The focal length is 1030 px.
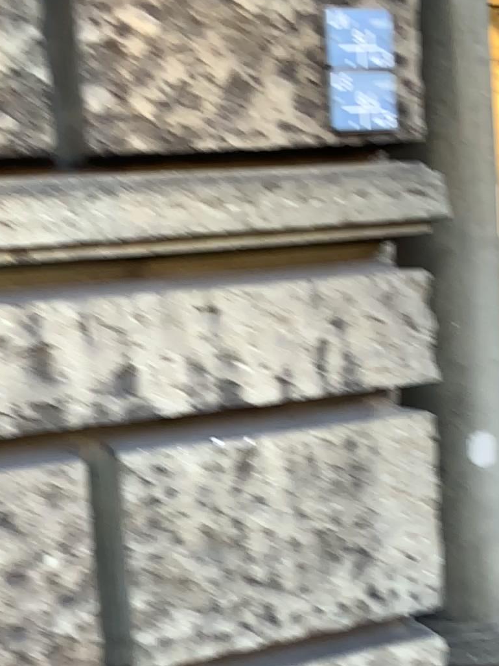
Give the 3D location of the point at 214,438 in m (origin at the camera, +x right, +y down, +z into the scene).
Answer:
(-0.07, 0.21, 2.09)

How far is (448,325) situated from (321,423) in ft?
4.70

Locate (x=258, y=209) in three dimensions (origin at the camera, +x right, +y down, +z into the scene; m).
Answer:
(0.02, -0.24, 2.02)

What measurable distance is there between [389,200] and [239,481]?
65 cm

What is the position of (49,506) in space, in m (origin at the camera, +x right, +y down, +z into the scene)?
(-0.38, 0.33, 1.93)

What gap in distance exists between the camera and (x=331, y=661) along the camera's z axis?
2.17 metres

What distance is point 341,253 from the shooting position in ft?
7.19

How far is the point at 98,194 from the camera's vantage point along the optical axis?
1924mm

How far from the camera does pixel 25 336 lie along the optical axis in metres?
1.89

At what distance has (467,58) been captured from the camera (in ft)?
11.3

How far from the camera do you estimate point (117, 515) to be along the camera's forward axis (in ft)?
6.50

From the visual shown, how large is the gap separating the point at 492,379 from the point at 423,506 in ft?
4.81

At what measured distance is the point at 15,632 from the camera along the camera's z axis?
6.25ft

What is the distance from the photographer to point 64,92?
6.26 feet

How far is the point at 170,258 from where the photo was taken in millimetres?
2031
